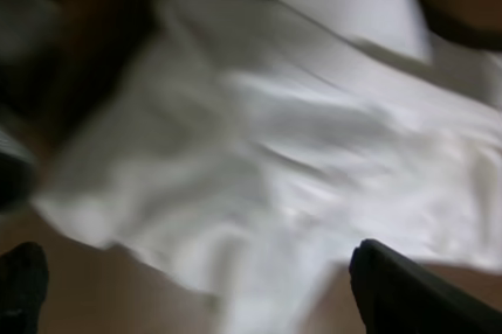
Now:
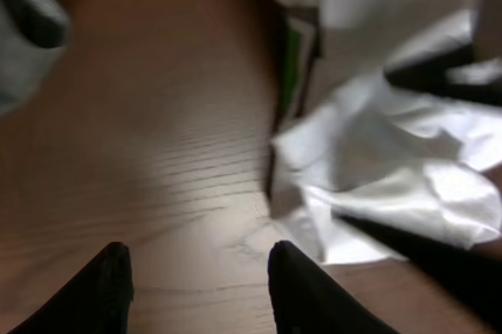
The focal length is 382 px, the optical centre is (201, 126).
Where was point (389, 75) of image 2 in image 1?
moved
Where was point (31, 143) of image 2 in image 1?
out of view
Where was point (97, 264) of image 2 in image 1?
on the gripper
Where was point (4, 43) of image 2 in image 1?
out of view
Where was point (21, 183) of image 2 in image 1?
out of view
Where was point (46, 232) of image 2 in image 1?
out of view
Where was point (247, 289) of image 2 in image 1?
out of view
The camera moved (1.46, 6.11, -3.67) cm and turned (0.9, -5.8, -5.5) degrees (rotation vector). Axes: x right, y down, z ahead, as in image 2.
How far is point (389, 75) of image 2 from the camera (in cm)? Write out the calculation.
Match in image 1: it moved, so can't triangulate
Estimated depth ≈ 16.7 cm
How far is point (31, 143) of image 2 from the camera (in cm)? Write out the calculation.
Match in image 1: out of view, so can't triangulate
Estimated depth ≈ 27.8 cm
